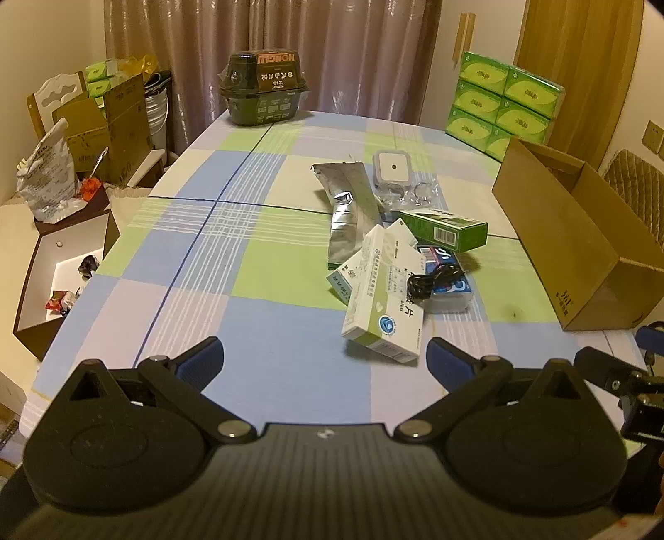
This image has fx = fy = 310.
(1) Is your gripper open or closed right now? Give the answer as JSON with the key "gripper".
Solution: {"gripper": "open"}
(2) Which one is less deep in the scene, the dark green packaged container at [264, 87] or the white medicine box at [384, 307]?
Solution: The white medicine box
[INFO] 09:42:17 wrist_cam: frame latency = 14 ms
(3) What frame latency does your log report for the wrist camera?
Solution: The log reports a frame latency of 14 ms.
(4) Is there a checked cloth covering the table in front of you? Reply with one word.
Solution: Yes
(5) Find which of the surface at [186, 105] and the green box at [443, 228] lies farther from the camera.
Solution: The surface at [186, 105]
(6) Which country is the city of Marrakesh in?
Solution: Morocco
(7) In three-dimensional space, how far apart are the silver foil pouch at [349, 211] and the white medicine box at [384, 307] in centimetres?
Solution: 14.7 centimetres
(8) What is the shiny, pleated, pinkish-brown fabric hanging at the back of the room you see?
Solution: A curtain
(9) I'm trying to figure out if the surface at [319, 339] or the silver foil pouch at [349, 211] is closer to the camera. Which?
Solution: The surface at [319, 339]
